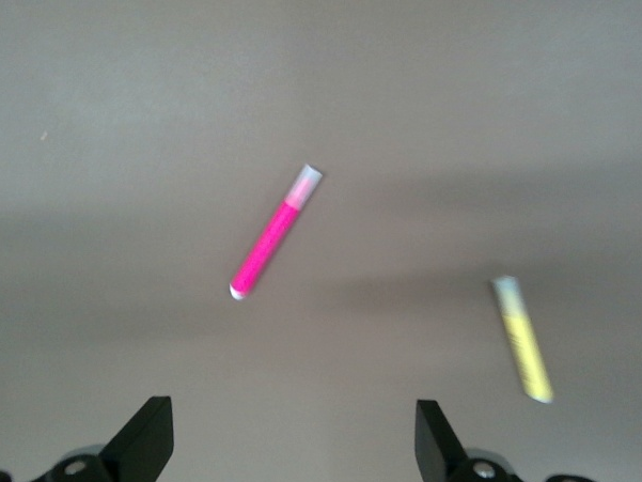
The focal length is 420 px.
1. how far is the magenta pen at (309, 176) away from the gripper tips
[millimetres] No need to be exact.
222 mm.
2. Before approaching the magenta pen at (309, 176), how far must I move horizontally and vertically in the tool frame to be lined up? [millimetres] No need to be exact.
1 mm to the left; 106 mm up.
